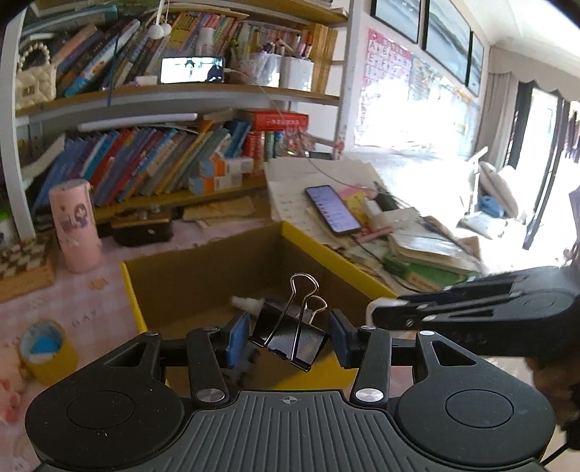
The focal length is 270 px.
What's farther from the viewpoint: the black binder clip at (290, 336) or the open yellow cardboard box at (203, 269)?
The open yellow cardboard box.
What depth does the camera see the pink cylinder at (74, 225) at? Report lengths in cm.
~36.3 centimetres.
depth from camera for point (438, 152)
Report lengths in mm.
~1996 millimetres.
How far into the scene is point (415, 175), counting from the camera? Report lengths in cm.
~166.9 centimetres.
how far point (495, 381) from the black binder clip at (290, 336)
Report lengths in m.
~0.105 metres.
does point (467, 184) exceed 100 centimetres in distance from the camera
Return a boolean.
True
